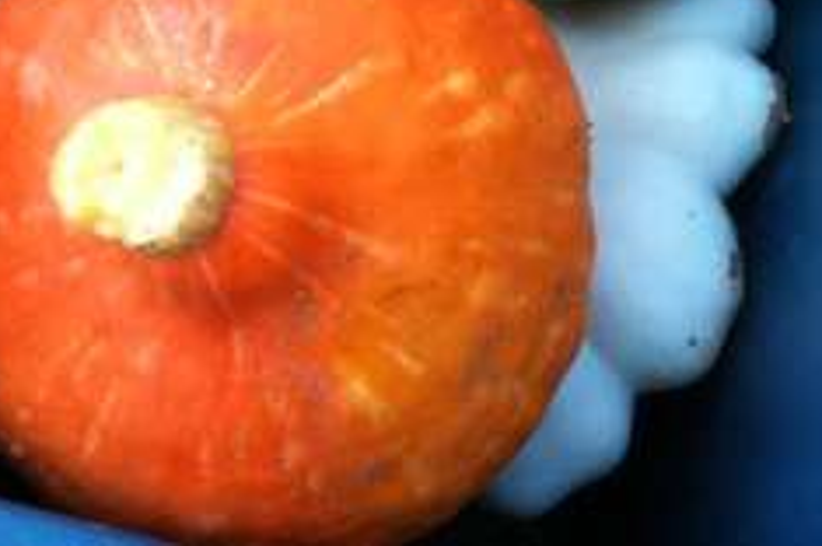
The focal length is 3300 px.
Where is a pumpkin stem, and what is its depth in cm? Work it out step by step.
Location: (145, 173)
Endpoints: (50, 169), (232, 180)
Apparent size = √((232 - 50)² + (180 - 169)²) = 182 px
Actual size ≈ 4.1 cm
Depth = focal length · actual size / apparent size = 3300 · 4.1 / 182 = 74.3 cm
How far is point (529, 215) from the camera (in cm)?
79.2
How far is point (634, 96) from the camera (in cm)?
91.5
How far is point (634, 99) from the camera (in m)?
0.914
